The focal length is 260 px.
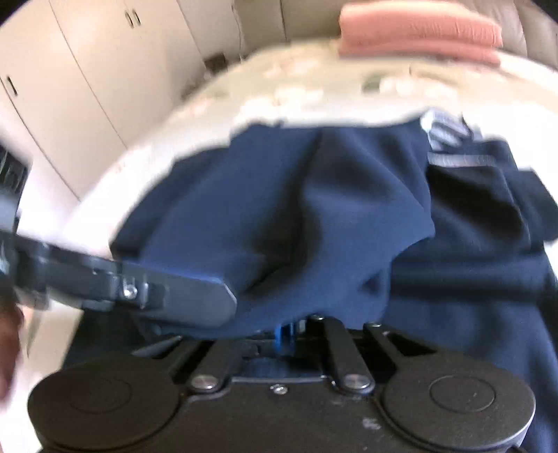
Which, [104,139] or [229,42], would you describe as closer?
[104,139]

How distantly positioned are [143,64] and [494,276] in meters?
1.92

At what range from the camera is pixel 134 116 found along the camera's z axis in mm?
1305

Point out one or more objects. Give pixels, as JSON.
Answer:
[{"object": "folded pink cloth", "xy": [418, 31]}]

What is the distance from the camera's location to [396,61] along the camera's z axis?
60.1 centimetres

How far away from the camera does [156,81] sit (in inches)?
53.63

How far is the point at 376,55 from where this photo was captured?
26.65 inches

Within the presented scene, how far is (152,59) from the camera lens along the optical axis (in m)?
1.27

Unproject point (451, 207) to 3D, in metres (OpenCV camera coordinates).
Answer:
(0.157, -0.033, 0.207)

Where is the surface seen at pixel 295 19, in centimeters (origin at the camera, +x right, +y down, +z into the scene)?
(6.7, -123.3, 105.7)

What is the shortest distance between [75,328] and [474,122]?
25.36 inches

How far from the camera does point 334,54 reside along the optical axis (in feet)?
2.53

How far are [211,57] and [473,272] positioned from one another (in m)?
2.04

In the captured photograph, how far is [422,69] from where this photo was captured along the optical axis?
52.3cm

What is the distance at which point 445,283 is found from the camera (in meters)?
0.17

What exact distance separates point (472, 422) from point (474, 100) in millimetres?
585

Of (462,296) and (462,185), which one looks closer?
(462,296)

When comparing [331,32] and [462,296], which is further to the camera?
[331,32]
